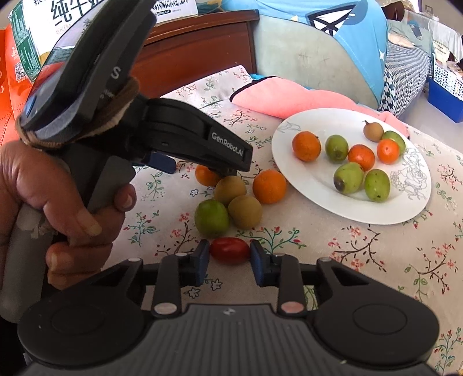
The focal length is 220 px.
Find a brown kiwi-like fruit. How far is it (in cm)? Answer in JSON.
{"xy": [245, 209], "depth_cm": 17.6}
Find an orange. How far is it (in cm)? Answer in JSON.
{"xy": [269, 184], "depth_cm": 18.9}
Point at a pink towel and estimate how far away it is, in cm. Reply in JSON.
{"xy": [277, 97], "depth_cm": 31.1}
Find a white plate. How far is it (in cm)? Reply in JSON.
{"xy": [409, 175], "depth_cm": 18.3}
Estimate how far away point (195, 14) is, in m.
0.350
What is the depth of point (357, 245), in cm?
15.4
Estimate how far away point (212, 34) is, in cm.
35.9
